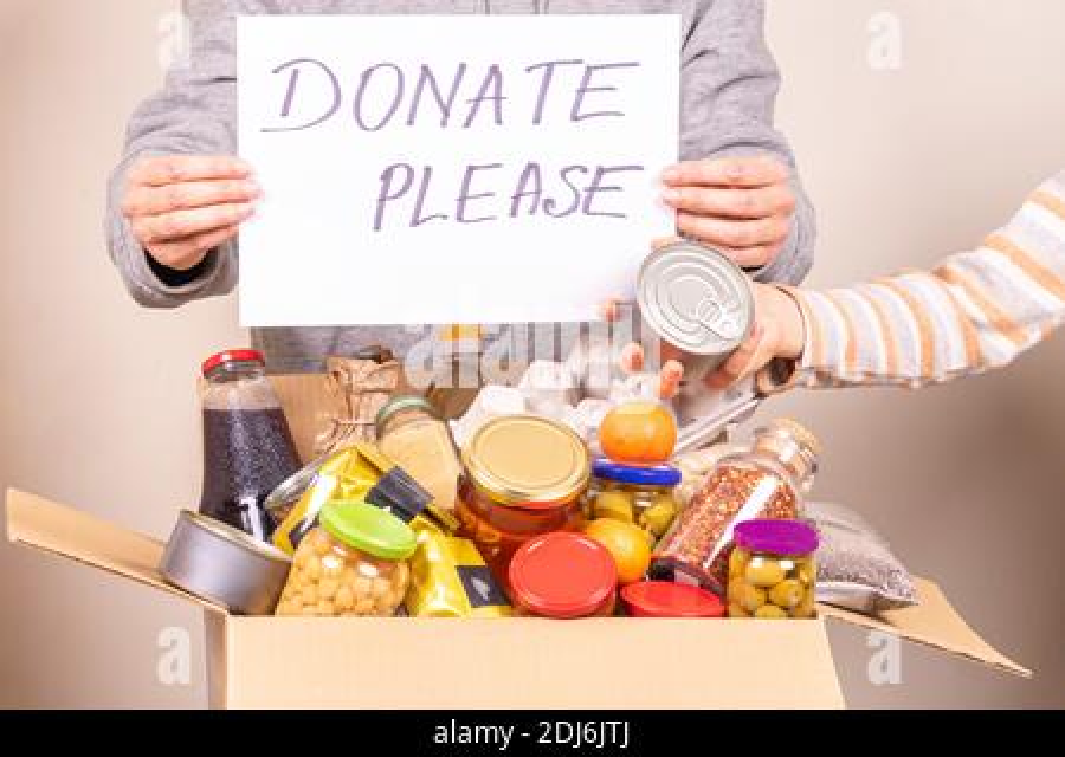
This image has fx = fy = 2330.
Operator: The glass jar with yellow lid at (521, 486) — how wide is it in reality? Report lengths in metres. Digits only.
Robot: 0.08
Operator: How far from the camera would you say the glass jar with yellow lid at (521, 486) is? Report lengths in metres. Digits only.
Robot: 1.39
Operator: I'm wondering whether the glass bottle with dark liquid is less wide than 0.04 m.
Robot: no
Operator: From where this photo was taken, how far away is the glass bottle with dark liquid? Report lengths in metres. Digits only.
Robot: 1.54
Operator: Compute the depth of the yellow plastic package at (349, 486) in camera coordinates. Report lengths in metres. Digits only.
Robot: 1.44
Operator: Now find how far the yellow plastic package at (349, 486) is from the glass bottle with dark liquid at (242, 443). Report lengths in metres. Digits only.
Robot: 0.13
